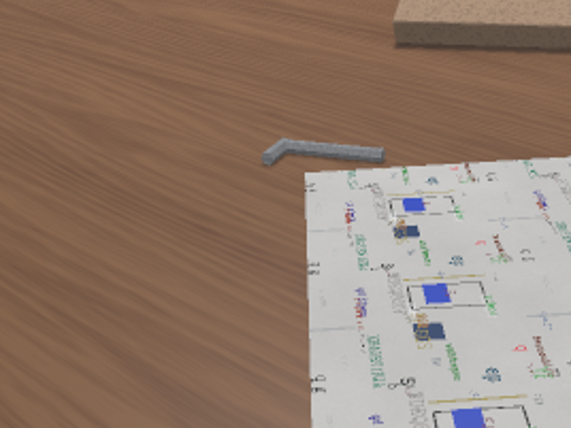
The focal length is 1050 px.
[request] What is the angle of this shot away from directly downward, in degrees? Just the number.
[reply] 67
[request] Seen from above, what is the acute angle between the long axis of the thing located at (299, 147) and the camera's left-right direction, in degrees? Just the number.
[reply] 25
